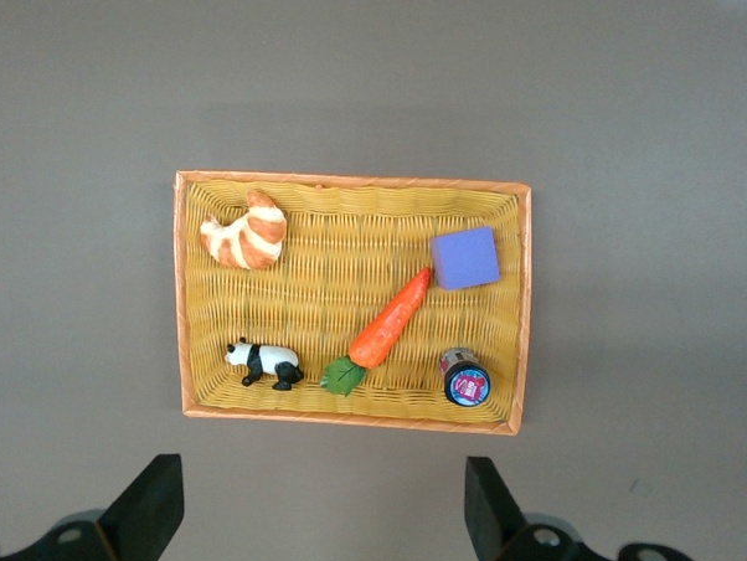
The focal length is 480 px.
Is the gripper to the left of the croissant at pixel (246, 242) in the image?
Nope
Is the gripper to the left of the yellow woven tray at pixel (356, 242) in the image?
Yep
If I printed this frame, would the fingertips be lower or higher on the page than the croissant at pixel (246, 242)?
Lower
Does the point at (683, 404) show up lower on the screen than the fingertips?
Nope
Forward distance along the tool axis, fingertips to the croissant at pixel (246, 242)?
39.7 cm
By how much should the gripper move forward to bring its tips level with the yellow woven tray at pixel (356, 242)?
43.7 cm
